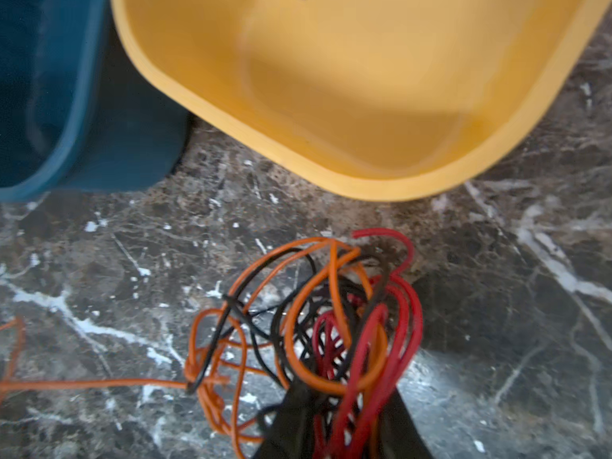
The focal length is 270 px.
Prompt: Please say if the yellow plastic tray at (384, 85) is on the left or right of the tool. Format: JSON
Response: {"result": "right"}

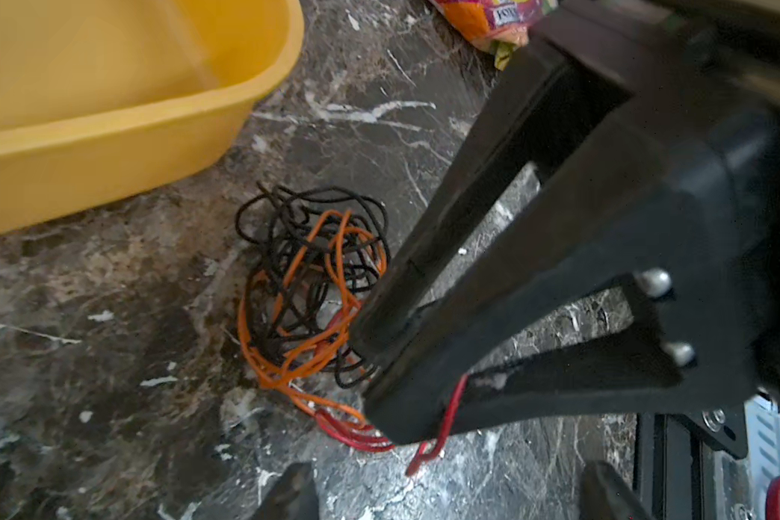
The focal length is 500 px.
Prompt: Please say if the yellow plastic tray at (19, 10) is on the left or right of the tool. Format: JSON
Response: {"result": "left"}

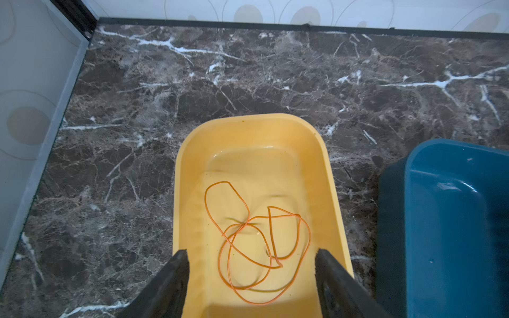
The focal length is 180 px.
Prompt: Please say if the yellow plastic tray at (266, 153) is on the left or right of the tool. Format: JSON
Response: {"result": "right"}

